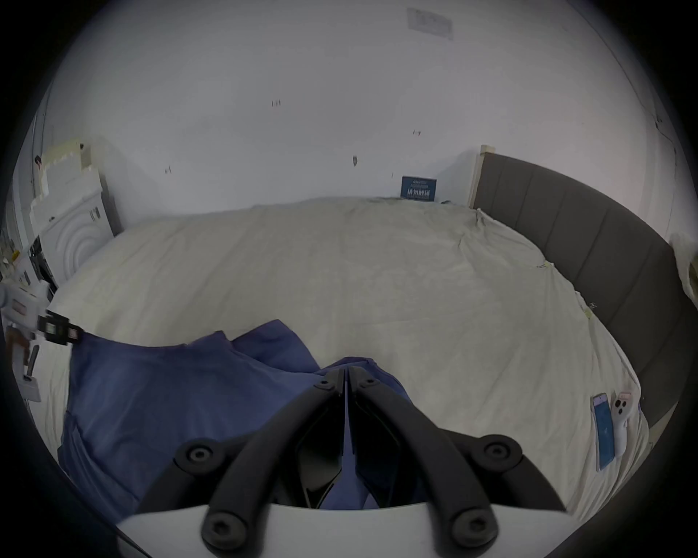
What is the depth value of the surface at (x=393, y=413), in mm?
63 millimeters from the camera.
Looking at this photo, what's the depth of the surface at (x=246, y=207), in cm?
Its depth is about 89.6 centimeters.
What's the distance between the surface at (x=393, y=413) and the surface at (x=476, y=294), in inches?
Close to 14.9 inches.
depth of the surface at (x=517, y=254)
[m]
Depth: 0.470 meters.
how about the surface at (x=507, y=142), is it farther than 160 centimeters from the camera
no
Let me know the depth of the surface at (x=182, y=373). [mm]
I'd say 190 millimeters.
